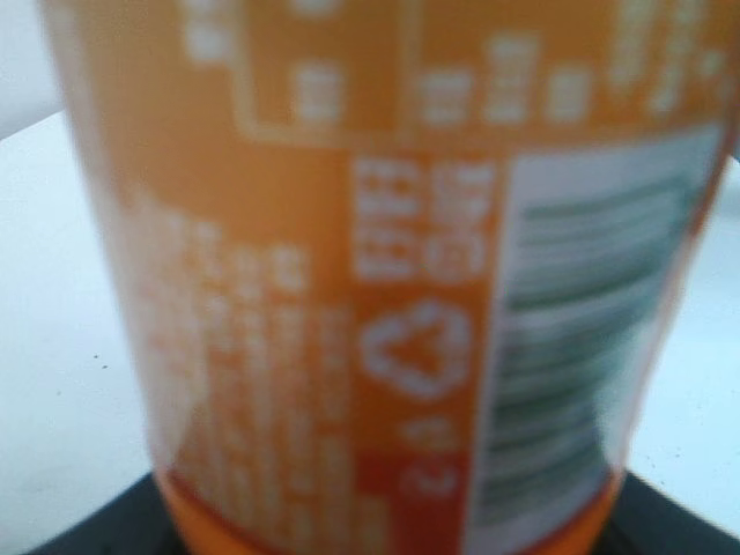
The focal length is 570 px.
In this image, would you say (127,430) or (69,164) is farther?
(69,164)

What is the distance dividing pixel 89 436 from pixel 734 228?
13.76 inches

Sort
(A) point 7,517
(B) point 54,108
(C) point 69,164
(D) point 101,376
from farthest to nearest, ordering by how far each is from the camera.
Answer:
(B) point 54,108
(C) point 69,164
(D) point 101,376
(A) point 7,517

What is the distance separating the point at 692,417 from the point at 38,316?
0.283 meters

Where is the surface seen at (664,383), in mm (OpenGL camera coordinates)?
(118, -50, -230)

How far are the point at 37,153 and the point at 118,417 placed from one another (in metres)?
0.321

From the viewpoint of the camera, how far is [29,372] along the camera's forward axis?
9.27 inches

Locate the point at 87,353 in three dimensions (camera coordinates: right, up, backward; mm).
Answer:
(-121, -41, -246)

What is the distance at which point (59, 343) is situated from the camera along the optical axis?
25.1 centimetres

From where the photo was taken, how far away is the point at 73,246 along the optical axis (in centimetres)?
32.4

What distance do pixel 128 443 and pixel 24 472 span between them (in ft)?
0.108

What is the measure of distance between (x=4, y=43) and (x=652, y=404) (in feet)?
1.825

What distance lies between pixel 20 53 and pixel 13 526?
47.3 cm

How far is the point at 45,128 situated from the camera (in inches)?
19.64

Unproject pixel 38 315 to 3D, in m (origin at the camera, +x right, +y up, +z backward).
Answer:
(-0.156, -0.027, -0.270)

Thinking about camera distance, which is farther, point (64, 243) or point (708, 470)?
point (64, 243)

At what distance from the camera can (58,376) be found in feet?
0.766

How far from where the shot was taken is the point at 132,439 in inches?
8.05

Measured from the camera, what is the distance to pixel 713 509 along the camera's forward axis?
0.180 m

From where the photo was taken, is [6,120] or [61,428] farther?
[6,120]

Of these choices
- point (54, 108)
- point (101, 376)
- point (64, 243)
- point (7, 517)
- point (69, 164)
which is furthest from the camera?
point (54, 108)

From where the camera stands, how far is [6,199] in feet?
1.238

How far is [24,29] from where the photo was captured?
511 mm
